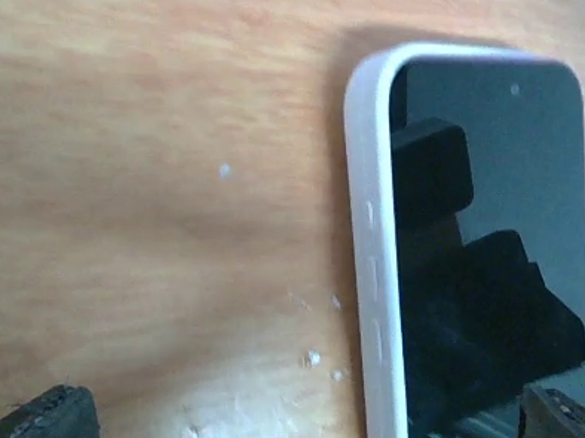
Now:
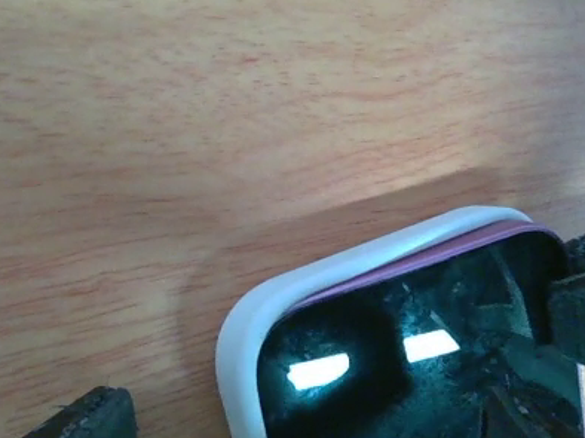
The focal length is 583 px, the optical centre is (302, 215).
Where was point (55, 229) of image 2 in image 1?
out of view
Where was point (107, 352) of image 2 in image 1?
[259, 73]
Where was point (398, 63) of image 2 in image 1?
out of view
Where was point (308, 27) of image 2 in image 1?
out of view
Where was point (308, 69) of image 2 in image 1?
out of view
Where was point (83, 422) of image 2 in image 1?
on the gripper
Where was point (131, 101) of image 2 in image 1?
out of view
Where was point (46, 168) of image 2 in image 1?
out of view
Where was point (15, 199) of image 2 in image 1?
out of view
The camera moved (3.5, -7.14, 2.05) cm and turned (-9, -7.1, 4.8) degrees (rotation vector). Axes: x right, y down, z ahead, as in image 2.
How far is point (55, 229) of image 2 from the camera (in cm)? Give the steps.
In image 1: out of view, so can't triangulate
Depth by eye ≈ 9.1 cm
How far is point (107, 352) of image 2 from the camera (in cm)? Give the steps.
In image 1: (259, 73)
Lens distortion: small
Without the rotation = (259, 73) rotated by (9, 7.1, -4.8) degrees = (315, -27)
Disparity in y = -27 - 352 = -379 px
Pixels from centre = -27 - 215 = -242 px
Depth = (focal length * move down - pixels from centre * move ahead) / disparity = (583 * (-7.14) - (-242) * 2.05) / (-379) = (-4162.62 - (-496.1)) / (-379) = -3666.52 / (-379) = 9.7 cm
